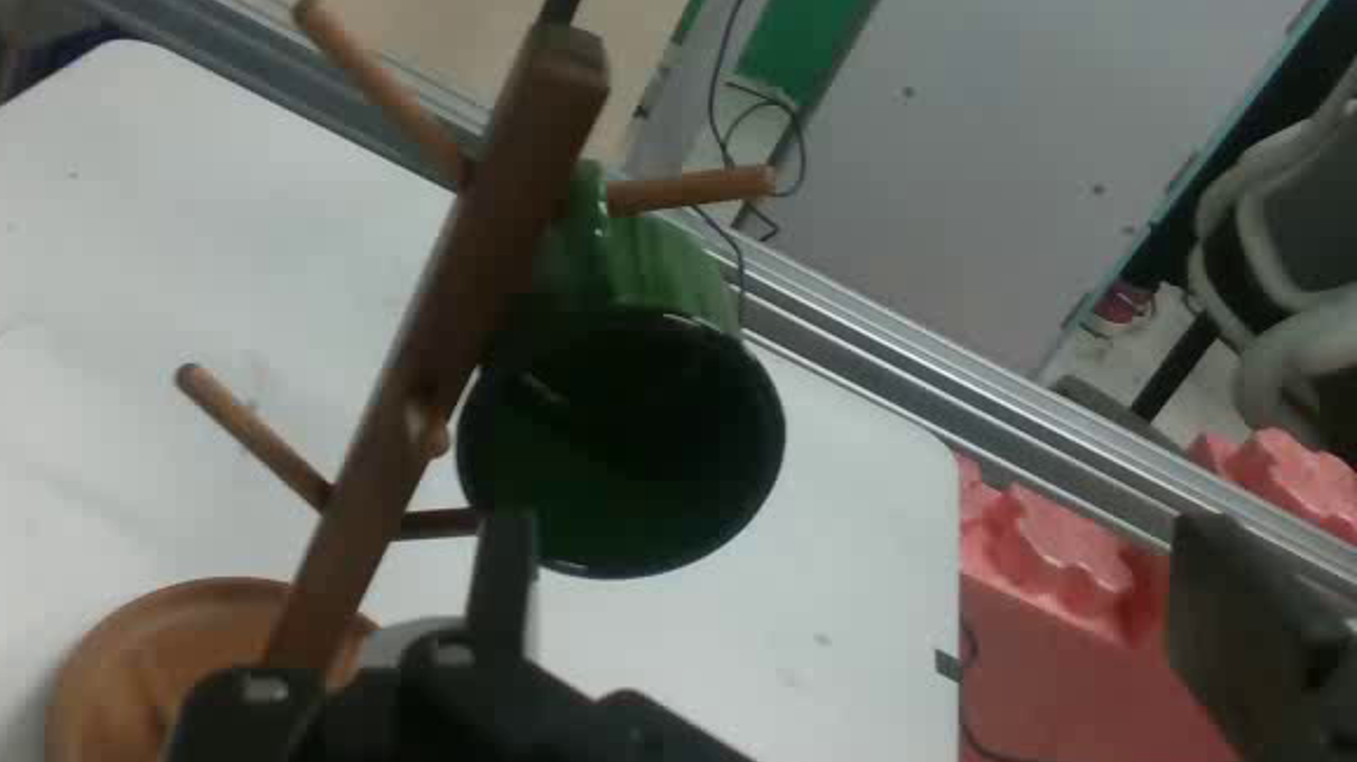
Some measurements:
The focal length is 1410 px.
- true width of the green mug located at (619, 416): 8.5 cm.
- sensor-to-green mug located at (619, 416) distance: 45.7 cm.
